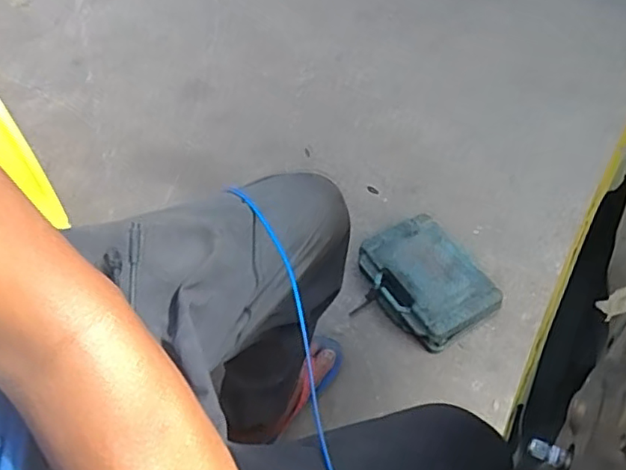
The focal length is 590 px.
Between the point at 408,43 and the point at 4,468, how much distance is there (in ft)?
4.55

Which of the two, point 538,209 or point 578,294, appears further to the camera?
point 538,209

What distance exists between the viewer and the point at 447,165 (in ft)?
4.66

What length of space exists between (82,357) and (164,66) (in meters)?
1.35

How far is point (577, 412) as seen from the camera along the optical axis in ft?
1.26

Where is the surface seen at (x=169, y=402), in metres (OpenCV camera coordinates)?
(-0.073, 0.085, 0.302)

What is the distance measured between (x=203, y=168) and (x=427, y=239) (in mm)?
502

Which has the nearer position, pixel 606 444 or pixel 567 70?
pixel 606 444

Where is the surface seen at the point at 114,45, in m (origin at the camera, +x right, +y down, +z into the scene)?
(-0.516, -0.493, 1.551)

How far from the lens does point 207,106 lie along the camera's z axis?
1423 mm

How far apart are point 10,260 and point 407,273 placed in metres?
0.86

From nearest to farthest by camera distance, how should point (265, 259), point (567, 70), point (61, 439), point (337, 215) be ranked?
1. point (61, 439)
2. point (265, 259)
3. point (337, 215)
4. point (567, 70)

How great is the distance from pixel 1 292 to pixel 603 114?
4.539 ft

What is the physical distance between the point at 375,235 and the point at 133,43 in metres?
0.89

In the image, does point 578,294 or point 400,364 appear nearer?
point 578,294

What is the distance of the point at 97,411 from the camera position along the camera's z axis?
0.934ft

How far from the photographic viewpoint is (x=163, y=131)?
4.448 ft

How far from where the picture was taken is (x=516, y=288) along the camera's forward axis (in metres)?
1.13

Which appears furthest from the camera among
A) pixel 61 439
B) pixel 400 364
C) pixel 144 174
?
pixel 144 174

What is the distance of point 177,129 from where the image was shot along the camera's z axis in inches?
53.54

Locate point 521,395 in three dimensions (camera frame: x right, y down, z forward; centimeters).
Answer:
(22.7, 17.5, 62.7)

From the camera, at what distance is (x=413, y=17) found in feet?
5.01

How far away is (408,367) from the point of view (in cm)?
101.5
